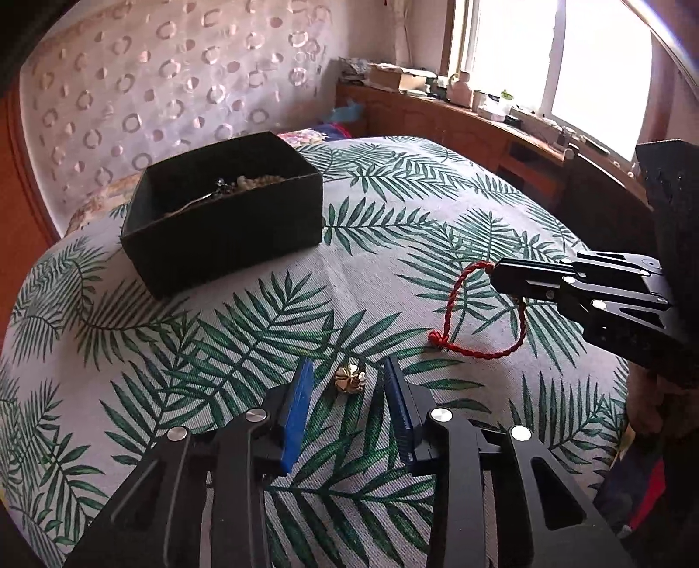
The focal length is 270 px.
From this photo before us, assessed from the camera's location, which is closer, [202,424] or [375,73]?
[202,424]

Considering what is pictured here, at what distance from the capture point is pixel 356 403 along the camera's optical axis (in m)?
0.12

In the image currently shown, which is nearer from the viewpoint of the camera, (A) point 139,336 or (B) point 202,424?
(B) point 202,424

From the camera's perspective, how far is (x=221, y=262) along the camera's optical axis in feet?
0.52

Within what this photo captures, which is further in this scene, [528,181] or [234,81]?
[234,81]

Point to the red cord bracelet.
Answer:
(450, 306)

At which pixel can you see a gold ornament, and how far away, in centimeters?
[350,379], 12.4 centimeters

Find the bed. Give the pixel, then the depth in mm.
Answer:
(393, 262), 186 mm

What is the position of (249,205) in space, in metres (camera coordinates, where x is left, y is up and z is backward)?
(0.057, 0.053, -0.141)

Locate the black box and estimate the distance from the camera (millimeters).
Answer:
(226, 210), 135 millimeters

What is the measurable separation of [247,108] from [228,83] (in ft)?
0.88

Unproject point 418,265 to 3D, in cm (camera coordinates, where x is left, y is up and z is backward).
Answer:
(-5.0, 2.3, -18.6)

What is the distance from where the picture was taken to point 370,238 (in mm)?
202

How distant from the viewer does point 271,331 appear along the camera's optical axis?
0.14 m

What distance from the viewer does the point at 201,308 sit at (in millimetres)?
151

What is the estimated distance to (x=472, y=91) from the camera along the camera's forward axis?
3.639 ft

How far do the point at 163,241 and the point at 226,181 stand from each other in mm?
129

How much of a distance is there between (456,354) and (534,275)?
0.07 metres

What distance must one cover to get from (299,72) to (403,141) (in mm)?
1864

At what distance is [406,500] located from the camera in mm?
91

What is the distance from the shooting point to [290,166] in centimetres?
19.3
